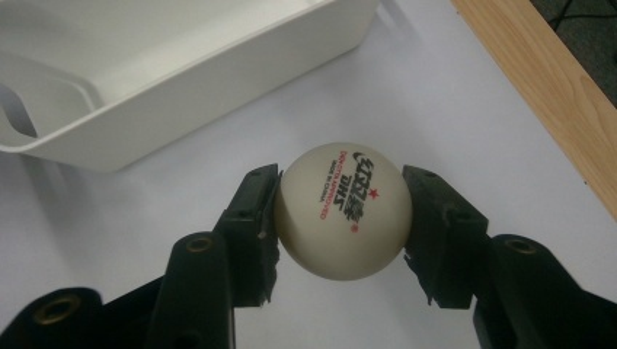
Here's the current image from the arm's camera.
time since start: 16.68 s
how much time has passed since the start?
16.68 seconds
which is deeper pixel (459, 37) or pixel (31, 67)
Pixel (459, 37)
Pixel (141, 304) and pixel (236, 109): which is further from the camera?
Pixel (236, 109)
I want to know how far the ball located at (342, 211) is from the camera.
3.3 inches
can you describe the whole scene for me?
two black gripper fingers are pinching a white table tennis ball with black and red printing on it. below is a white surface, with a white plastic bin at the upper left. a light wooden edge runs along the right side, with a bit of dark floor and a cable beyond it.
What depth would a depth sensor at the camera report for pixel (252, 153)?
10.9 inches
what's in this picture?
a robot gripper is holding a white ping pong ball over a white surface, next to a white plastic bin.
